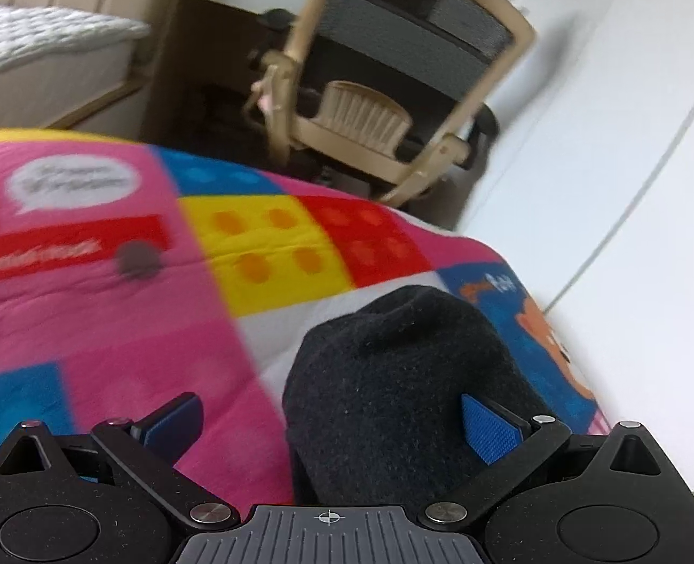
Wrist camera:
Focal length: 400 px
more remote of pixel column 513, row 432 and pixel column 267, row 70: pixel column 267, row 70
pixel column 165, row 243 or pixel column 553, row 311 farther away: pixel column 553, row 311
pixel column 459, row 195 camera range: 982 millimeters
